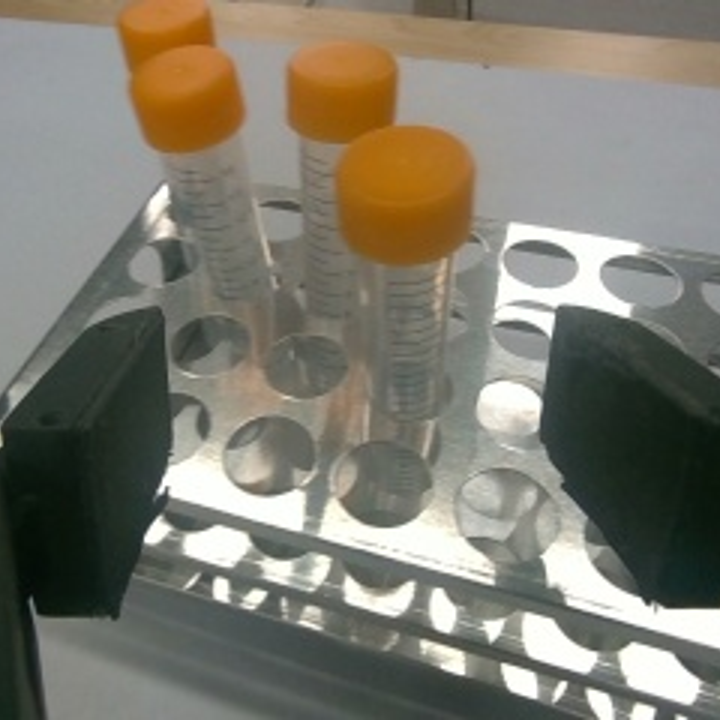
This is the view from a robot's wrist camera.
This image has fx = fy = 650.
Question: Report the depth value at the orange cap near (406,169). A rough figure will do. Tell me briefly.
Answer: The range from the camera to the orange cap near (406,169) is 9 cm.

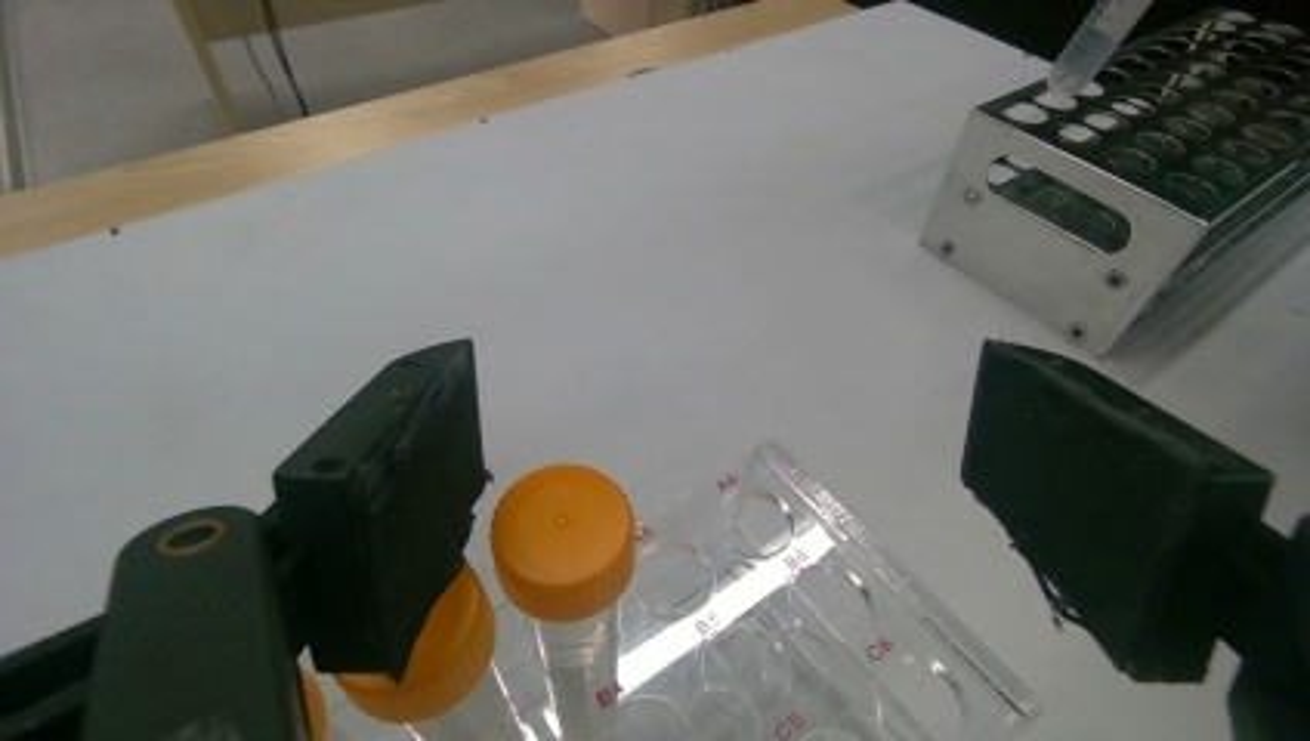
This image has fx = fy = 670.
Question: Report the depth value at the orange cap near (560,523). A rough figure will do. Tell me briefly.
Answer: The range from the camera to the orange cap near (560,523) is 10 cm.

